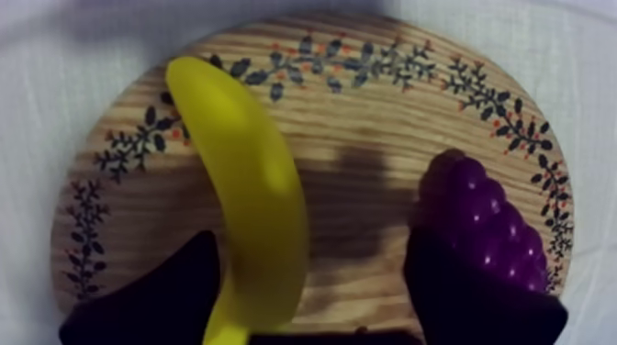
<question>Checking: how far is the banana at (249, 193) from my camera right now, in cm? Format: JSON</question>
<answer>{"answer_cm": 12.9}</answer>
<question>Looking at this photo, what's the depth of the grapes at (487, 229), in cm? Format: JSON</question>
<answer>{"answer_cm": 14.4}</answer>
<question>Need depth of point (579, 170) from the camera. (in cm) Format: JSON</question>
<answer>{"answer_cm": 19.5}</answer>
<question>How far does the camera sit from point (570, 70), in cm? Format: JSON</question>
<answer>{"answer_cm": 17.9}</answer>
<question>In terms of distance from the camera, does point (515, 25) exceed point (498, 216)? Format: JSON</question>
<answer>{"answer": true}</answer>
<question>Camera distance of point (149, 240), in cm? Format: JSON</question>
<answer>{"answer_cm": 16.0}</answer>
